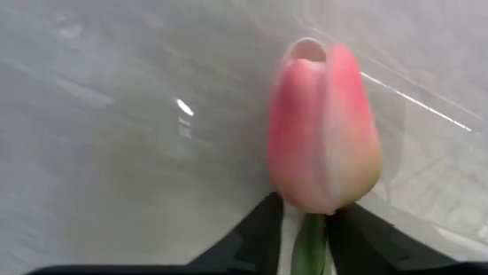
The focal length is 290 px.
Measured from the camera, the pink tulip bud located at [323, 143] is 0.080 metres away.
The longest visible dimension of the pink tulip bud located at [323, 143] is 0.052 metres.
The pink tulip bud located at [323, 143] is roughly 0.031 metres across.
